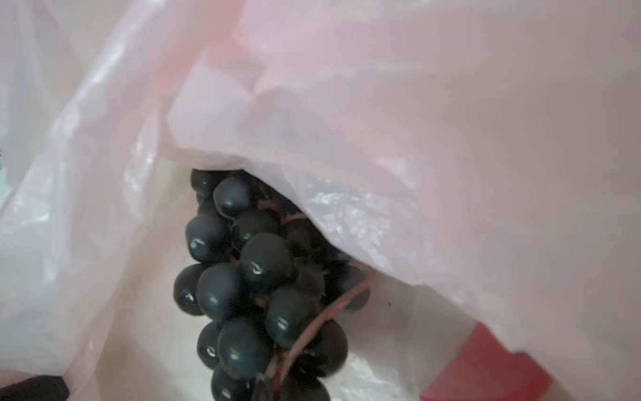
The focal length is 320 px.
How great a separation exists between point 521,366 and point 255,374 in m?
0.102

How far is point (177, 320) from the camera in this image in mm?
183

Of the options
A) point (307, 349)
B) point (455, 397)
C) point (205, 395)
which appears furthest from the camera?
point (205, 395)

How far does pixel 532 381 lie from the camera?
129 mm

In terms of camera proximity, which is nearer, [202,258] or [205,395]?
[202,258]

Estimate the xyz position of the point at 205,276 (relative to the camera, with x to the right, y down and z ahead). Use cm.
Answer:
(-4.3, 2.7, 11.2)

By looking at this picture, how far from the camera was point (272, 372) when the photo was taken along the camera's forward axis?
9.7 cm

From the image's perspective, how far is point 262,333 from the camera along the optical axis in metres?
0.103

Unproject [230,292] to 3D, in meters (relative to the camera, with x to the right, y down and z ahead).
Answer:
(-0.033, 0.031, 0.109)

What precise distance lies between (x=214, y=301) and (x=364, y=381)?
0.265 feet

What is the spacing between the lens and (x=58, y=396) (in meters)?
0.141

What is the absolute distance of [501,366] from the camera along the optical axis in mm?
132

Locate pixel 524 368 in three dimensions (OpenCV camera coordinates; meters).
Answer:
(0.076, 0.060, 0.130)

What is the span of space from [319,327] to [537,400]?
0.088 meters

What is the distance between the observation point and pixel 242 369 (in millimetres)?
97

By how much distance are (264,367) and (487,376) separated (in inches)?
3.57

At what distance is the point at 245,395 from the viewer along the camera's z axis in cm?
9.9

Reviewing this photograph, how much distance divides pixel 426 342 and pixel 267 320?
0.076 meters

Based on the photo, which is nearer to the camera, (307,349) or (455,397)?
(307,349)

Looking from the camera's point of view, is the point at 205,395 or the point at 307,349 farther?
the point at 205,395

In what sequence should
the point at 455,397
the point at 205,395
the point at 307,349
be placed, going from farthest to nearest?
1. the point at 205,395
2. the point at 455,397
3. the point at 307,349

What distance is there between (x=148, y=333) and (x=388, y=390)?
147mm

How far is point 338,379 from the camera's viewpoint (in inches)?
5.83
